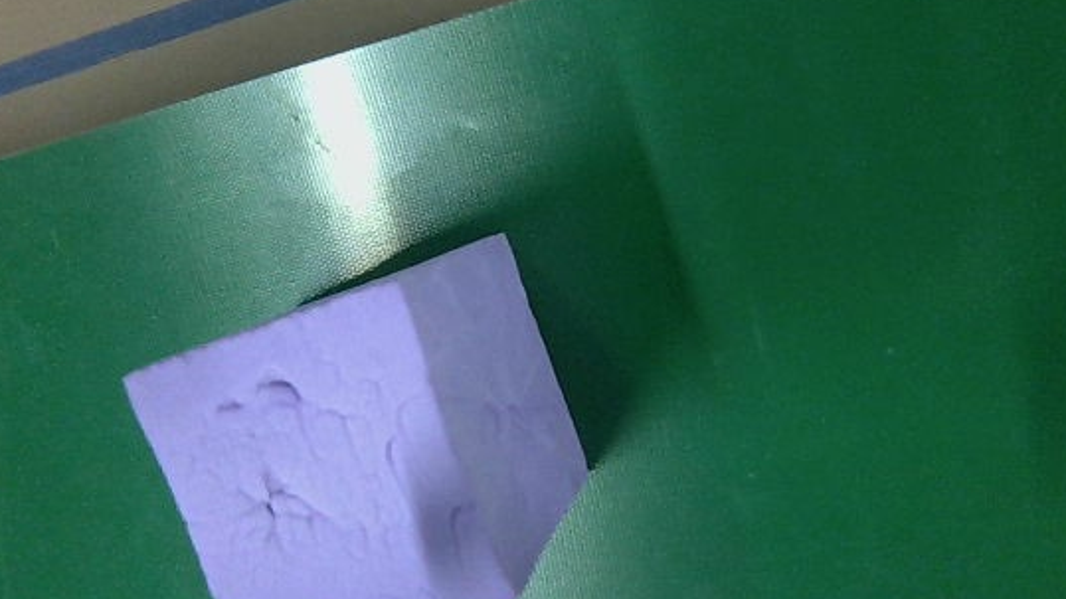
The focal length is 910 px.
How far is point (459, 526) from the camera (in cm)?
15.7
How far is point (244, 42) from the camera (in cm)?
29.2
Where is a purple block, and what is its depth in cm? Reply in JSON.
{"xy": [364, 443], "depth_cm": 15.9}
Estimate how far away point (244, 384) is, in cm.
16.5
